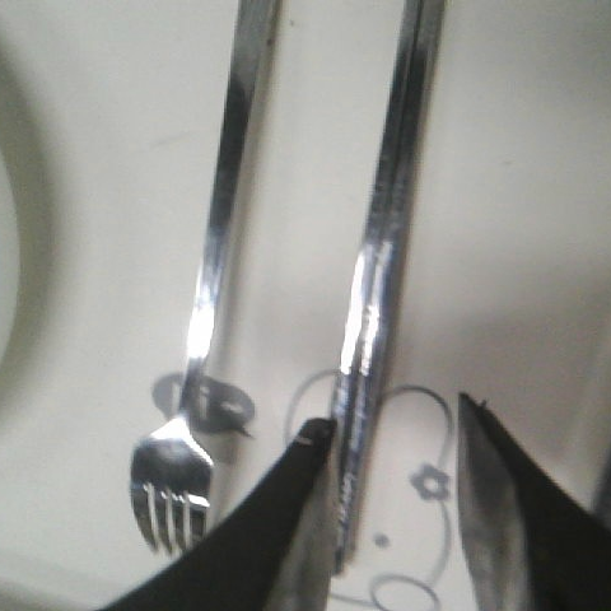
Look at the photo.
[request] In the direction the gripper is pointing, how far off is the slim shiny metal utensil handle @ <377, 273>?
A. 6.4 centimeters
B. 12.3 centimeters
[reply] A
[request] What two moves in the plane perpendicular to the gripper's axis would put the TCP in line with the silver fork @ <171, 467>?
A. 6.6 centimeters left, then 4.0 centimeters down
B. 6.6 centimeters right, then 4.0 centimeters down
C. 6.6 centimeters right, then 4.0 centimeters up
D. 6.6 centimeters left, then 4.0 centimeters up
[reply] A
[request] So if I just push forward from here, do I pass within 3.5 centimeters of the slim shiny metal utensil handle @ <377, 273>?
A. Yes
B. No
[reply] A
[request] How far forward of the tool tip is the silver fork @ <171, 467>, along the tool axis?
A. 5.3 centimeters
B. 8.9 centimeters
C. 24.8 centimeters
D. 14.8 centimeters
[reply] A
